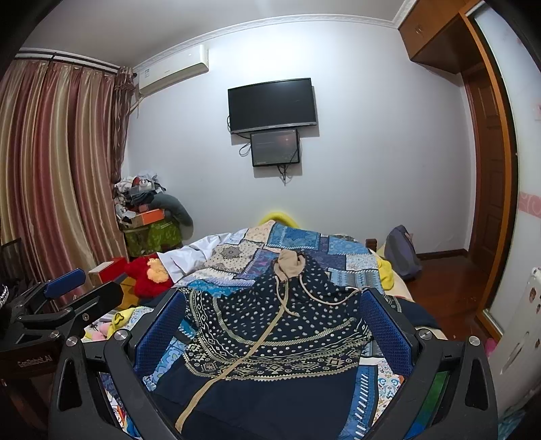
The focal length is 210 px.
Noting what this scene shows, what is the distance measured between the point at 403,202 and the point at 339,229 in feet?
2.208

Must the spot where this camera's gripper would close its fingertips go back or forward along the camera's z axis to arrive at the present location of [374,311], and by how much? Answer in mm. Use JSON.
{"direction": "back", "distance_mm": 37}

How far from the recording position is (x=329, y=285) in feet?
1.943

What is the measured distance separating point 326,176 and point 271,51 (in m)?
1.330

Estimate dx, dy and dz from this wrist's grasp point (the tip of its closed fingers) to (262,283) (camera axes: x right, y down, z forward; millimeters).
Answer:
(-32, 145, 538)

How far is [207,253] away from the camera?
1027 millimetres

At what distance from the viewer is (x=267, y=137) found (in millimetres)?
1615

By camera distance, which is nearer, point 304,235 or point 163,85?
point 304,235

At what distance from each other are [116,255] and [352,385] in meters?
2.085

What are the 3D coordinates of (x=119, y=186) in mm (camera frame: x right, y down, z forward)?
(-1568, -429, 1674)

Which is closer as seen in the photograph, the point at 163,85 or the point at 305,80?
the point at 305,80

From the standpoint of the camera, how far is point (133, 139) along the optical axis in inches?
73.40

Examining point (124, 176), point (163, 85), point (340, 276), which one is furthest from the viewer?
point (124, 176)

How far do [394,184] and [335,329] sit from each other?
1635 millimetres

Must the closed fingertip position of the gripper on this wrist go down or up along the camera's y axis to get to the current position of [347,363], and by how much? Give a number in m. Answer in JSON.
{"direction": "down", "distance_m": 0.207}

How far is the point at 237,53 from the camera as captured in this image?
146.6 centimetres

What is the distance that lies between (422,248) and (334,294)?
5.863 ft

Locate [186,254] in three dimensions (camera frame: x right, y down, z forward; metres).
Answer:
(-0.427, 0.129, 0.970)

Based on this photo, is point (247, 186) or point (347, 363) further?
point (247, 186)

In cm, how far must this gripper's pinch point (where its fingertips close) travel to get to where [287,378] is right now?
25.2

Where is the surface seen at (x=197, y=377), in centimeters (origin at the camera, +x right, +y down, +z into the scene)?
(-14.4, 28.8, 30.6)

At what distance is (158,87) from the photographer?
1.663 meters

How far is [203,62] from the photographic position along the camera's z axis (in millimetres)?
1435

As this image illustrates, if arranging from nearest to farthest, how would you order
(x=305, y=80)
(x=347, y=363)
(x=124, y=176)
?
1. (x=347, y=363)
2. (x=305, y=80)
3. (x=124, y=176)

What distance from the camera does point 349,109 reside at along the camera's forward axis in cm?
149.5

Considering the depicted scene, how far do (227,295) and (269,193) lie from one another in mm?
1255

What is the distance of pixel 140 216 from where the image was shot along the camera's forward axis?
1474 mm
